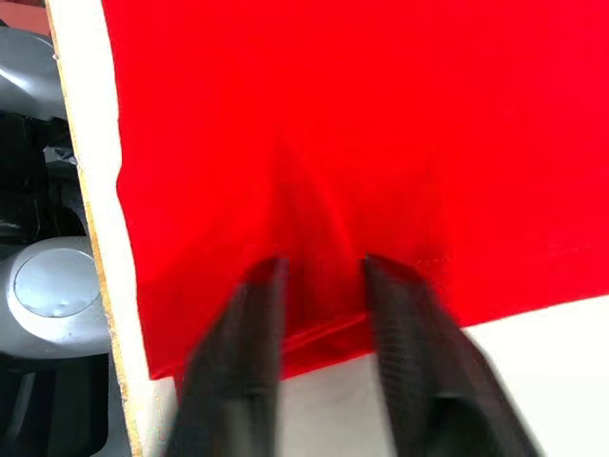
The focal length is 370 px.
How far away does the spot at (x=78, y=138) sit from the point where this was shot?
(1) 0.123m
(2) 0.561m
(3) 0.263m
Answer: (1) 0.123m
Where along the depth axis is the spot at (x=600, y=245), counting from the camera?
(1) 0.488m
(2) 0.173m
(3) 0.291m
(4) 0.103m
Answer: (4) 0.103m
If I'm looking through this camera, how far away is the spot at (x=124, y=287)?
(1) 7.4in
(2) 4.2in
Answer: (2) 4.2in
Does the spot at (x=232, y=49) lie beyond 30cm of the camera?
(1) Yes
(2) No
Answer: (2) No
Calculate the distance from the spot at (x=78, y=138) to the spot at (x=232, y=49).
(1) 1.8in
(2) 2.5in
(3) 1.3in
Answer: (2) 2.5in
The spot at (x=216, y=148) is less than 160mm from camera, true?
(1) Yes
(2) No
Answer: (1) Yes
